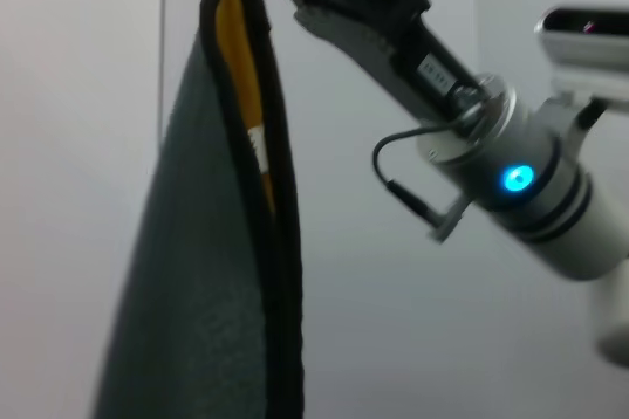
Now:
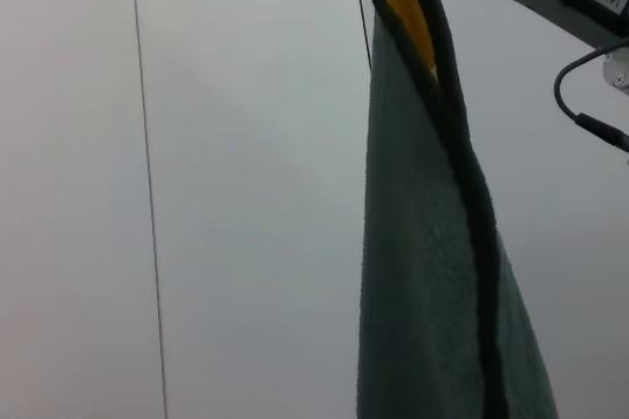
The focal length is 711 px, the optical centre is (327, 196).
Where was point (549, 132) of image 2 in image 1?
[317, 156]
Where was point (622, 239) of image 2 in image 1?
[359, 272]
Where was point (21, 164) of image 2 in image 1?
out of view
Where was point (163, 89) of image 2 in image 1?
out of view
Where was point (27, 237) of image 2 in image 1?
out of view
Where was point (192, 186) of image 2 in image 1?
out of view
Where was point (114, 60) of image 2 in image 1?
out of view
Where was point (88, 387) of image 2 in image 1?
out of view
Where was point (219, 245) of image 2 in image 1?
out of view
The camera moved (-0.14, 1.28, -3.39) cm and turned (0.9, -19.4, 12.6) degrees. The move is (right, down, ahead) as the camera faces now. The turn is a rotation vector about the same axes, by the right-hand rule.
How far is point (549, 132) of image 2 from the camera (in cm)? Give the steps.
Same point in image 1: (317, 156)
Lens distortion: small
With the camera's turn undone = (317, 156) rotated by (-0.9, 19.4, -12.6) degrees = (556, 141)
Disparity in y = 141 − 132 = 9 px, too small to triangulate
Estimated depth ≈ 85.3 cm
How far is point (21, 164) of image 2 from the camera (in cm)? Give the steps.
Same point in image 1: out of view, so can't triangulate
Estimated depth ≈ 50.6 cm
